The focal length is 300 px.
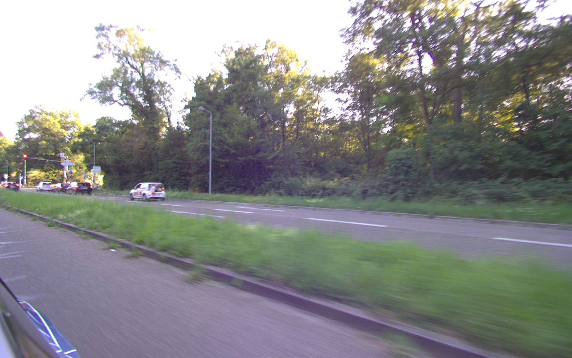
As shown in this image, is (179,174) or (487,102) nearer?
(487,102)

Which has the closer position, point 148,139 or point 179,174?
point 179,174

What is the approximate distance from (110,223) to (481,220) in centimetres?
1239

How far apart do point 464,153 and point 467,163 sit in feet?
7.67

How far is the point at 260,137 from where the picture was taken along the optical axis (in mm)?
26152

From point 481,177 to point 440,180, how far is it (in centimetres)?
222

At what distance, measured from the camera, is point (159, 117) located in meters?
41.4

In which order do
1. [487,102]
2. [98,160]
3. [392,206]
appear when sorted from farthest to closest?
[98,160] > [487,102] > [392,206]

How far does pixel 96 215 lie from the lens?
1008cm

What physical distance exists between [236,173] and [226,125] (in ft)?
15.5

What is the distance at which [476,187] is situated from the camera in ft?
52.6

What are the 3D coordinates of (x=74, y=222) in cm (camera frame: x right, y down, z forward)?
(-679, 140, 975)

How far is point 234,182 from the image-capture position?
28442mm

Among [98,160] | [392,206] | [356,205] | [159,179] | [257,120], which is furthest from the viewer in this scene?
[98,160]

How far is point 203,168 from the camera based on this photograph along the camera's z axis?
105 ft

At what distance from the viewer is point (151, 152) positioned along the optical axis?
131 ft

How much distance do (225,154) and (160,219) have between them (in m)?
18.1

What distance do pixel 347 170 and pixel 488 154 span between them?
51.6ft

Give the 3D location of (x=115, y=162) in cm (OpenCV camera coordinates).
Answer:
(-2397, -223, 4280)

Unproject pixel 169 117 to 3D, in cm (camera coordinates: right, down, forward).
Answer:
(-1888, -993, 4993)

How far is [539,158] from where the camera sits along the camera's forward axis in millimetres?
15796

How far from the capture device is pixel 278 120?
90.6 feet

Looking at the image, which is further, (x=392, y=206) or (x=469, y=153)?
(x=469, y=153)
